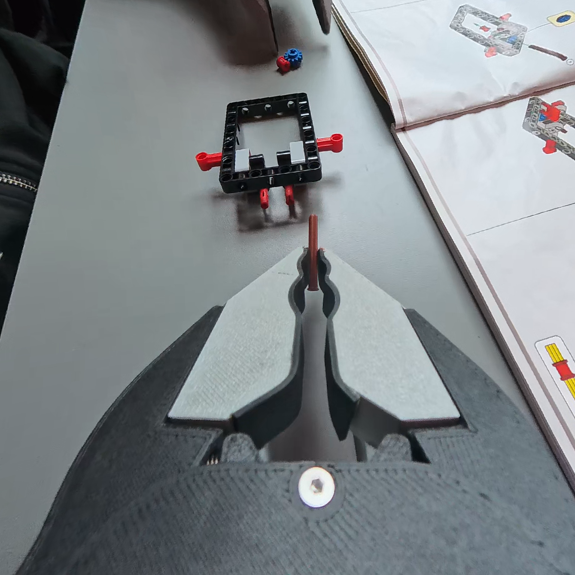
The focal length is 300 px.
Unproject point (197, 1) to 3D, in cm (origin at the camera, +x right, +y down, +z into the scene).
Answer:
(-7.8, -25.5, 27.0)

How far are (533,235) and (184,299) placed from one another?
197 mm

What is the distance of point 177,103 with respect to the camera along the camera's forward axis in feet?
0.753

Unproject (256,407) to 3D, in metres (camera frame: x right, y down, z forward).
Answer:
(-0.006, 0.026, 0.068)

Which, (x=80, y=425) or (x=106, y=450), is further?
(x=80, y=425)

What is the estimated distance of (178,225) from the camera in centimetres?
19.3

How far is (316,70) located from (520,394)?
24.8 centimetres

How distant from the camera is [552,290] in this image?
0.466 feet

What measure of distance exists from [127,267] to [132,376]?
63mm

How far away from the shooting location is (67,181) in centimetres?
21.7

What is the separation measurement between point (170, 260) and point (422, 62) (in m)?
0.217

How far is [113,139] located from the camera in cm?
22.5

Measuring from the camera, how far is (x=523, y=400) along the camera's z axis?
0.437 feet

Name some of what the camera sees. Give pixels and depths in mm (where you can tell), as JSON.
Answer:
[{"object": "brown axle", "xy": [312, 251]}, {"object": "bench", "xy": [130, 231], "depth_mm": 197}]

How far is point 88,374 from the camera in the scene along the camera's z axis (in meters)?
0.170

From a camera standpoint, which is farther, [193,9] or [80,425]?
[193,9]

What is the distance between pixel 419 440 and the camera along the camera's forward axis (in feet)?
0.194
